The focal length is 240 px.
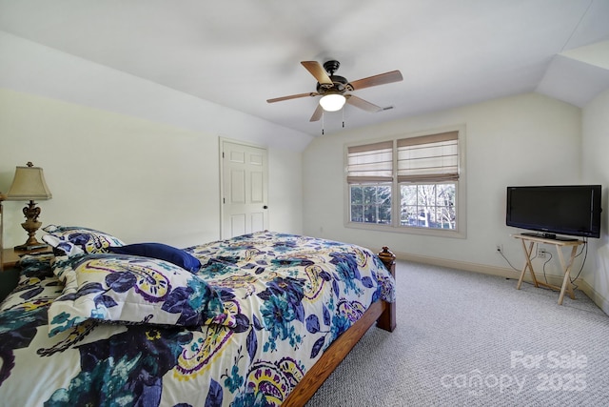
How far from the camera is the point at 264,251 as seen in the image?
6.81 ft

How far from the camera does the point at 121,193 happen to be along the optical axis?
111 inches

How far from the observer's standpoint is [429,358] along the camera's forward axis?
1747 mm

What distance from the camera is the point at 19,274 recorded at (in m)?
1.38

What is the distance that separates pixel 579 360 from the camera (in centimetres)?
169

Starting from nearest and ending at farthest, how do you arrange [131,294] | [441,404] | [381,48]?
[131,294]
[441,404]
[381,48]

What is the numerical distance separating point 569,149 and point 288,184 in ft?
13.8

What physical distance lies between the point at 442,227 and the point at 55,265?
4350 mm

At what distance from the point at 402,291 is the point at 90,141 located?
3936 mm

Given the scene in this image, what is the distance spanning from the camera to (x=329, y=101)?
2336 millimetres

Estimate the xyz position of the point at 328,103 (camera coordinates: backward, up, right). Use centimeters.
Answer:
(-236, 99, 24)

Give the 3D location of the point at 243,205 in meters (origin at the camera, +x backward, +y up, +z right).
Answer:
(-4.21, -0.03, -1.08)

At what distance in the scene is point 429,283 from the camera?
311 centimetres

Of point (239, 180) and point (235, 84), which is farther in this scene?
point (239, 180)

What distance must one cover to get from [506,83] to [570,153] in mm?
1157

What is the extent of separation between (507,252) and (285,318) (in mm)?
3565

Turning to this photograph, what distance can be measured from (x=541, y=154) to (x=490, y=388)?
2985mm

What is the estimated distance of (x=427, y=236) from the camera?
3912 mm

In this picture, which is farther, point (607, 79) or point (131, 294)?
point (607, 79)

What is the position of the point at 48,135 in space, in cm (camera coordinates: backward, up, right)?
(-236, 67, -253)

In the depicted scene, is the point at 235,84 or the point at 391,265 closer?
the point at 391,265

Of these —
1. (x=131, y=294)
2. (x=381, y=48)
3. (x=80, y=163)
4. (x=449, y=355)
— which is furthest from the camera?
(x=80, y=163)

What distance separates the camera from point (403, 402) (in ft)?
4.60
